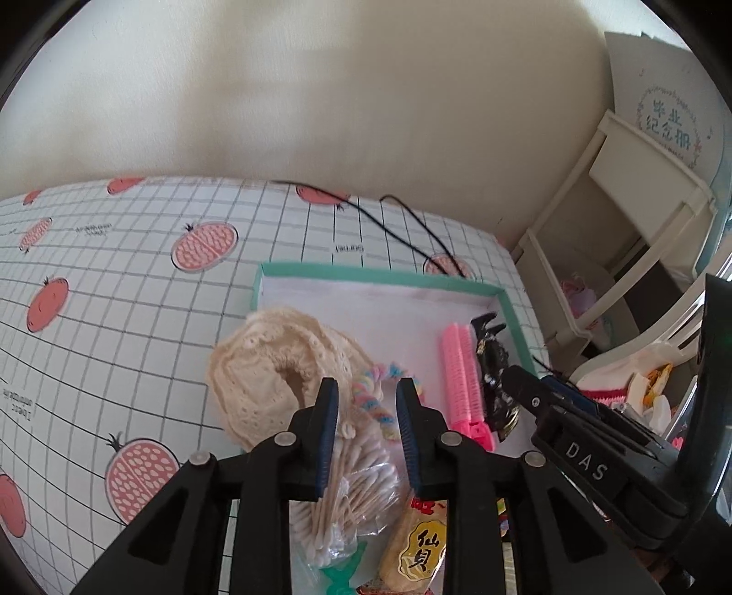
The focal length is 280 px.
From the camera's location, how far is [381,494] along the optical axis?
0.137 meters

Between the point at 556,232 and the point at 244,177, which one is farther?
the point at 556,232

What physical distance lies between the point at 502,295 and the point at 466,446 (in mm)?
224

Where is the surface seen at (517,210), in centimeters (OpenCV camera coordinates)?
(26.4, -18.1, 41.2)

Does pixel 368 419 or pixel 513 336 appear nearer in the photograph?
pixel 368 419

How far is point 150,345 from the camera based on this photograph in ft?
0.552

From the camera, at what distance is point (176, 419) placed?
0.148 meters

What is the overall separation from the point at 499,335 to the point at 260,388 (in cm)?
22.8

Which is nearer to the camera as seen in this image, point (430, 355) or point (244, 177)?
point (430, 355)

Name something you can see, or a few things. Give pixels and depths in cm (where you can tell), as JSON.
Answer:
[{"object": "snack packet", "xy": [416, 545], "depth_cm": 12.0}, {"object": "gridded tablecloth", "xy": [115, 297]}, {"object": "teal-rimmed tray", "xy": [366, 274], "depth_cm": 22.8}, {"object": "cream lace scrunchie", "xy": [270, 366]}, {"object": "pastel braided hair tie", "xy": [373, 403]}, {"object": "pink hair roller clip", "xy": [461, 370], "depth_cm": 20.0}]

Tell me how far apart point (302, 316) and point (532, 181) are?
427 millimetres

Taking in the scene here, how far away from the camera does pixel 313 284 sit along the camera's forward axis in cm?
22.4

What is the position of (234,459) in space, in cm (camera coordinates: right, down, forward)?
(-4.0, 4.4, 7.2)

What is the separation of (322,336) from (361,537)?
0.128m

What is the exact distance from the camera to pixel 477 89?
0.845 ft

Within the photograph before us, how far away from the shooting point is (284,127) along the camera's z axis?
0.309m

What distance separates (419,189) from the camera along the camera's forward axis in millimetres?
396

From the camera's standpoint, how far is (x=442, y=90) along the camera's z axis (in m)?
0.267
